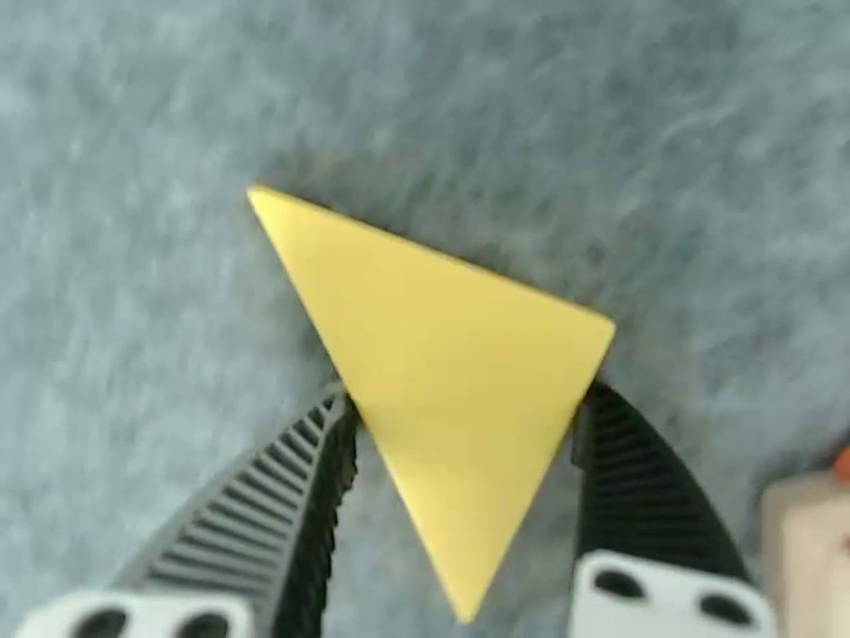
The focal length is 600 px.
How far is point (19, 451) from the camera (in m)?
0.138
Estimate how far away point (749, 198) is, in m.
0.119
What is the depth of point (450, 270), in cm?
11.7
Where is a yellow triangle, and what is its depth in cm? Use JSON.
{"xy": [468, 366], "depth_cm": 12.0}
